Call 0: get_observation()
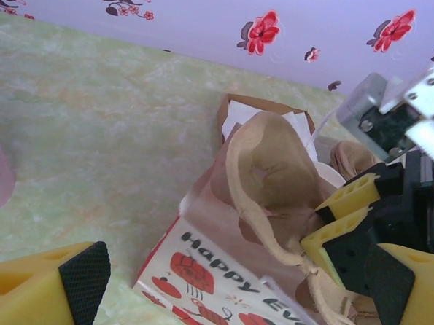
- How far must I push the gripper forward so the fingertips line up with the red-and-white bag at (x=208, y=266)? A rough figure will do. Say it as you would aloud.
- four inches
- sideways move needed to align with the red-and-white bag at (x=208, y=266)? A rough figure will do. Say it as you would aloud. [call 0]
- one inch left
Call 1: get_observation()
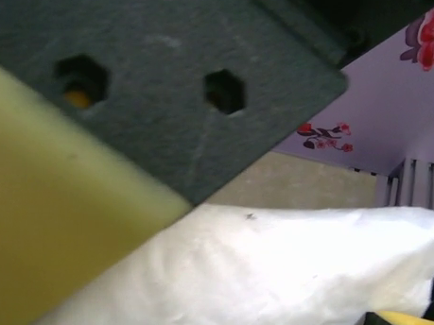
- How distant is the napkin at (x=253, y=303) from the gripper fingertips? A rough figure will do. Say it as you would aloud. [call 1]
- one inch
